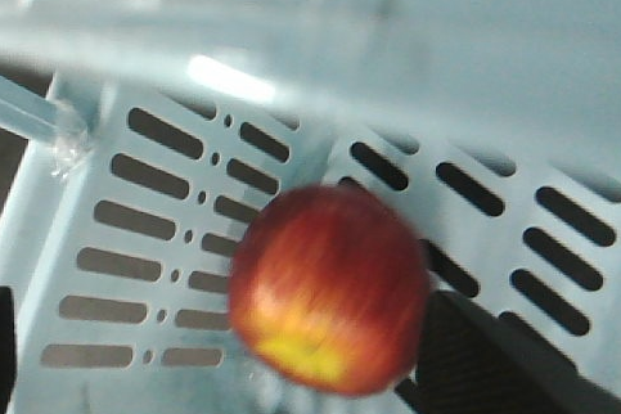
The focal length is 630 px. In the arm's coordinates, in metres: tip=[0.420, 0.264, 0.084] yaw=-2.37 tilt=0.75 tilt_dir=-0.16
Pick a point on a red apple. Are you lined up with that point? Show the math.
Red apple: pixel (331, 280)
Where the gripper would land, going straight down: (384, 342)
Offset right in the picture ≈ -0.016 m
Offset up in the picture ≈ 0.020 m
Picture right, in the arm's axes = (cos(yaw), sin(yaw)) = (cos(-2.37), sin(-2.37)) = (-0.717, -0.697)
Picture up, in the arm's axes = (-sin(yaw), cos(yaw)) = (0.697, -0.717)
Move = offset right · picture right + offset up · picture up = -0.016 · (-0.717, -0.697) + 0.020 · (0.697, -0.717) = (0.025, -0.003) m
Target = tip + move = (0.420, 0.264) + (0.025, -0.003) = (0.445, 0.261) m
Length of the move = √(0.025² + (-0.003)²) = 0.025 m
Lined up (within 0.02 m)? 0.025 ≥ 0.02, so no
